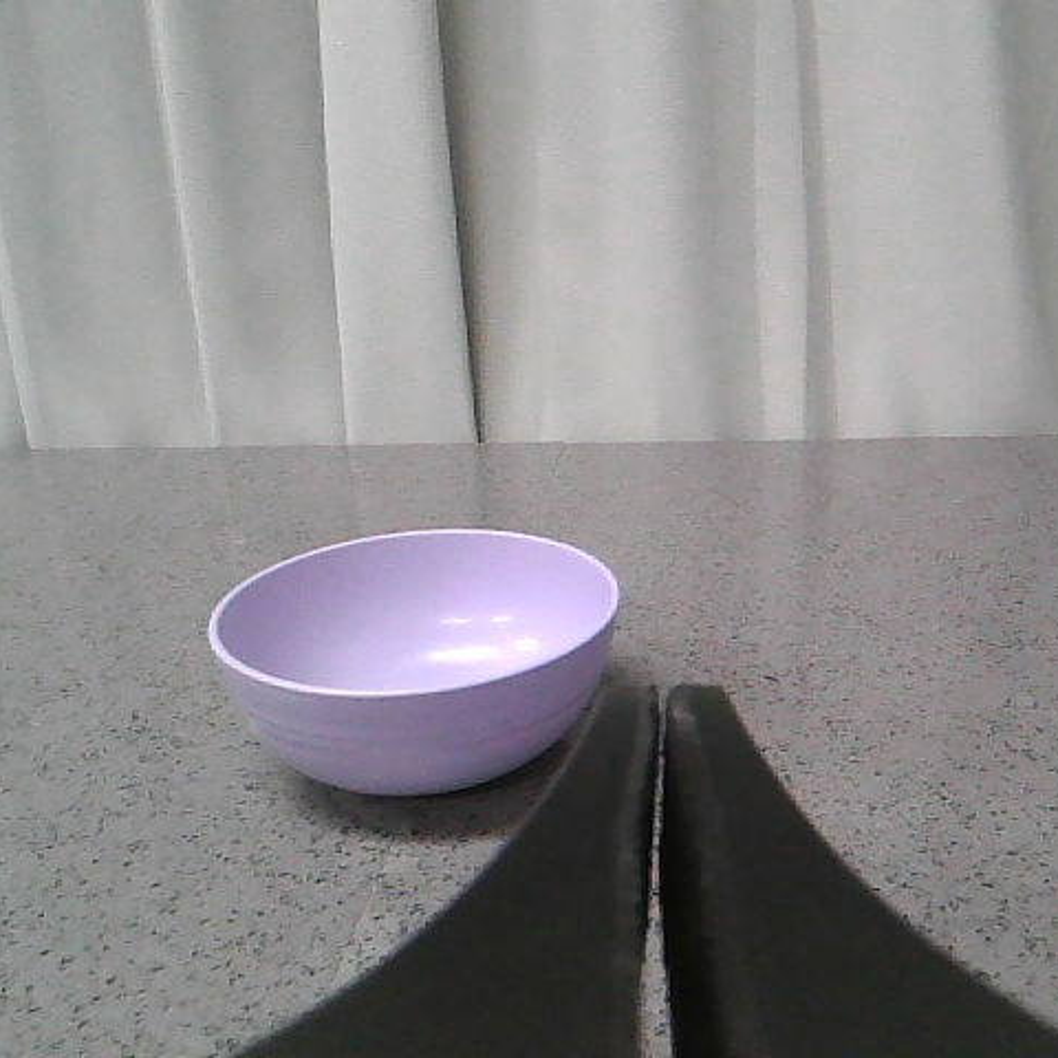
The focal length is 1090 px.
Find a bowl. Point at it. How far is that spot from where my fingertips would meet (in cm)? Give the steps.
Where the fingertips would meet: at (663, 773), depth ~ 12.0 cm
Bowl: at (397, 662), depth ~ 41.1 cm
Ahead = object depth - fingertip depth = 41.1 - 12.0 = 29.1 cm
Right of the fingertips ~ -9.9 cm
Down from the fingertips ~ 3.1 cm
Straight-line distance = sqrt(ahead**2 + right**2 + down**2) = sqrt(29.1**2 + (-9.9)**2 + 3.1**2) = 30.9 cm
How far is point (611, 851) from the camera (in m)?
0.083
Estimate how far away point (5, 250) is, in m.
0.745
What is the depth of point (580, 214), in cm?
75.4
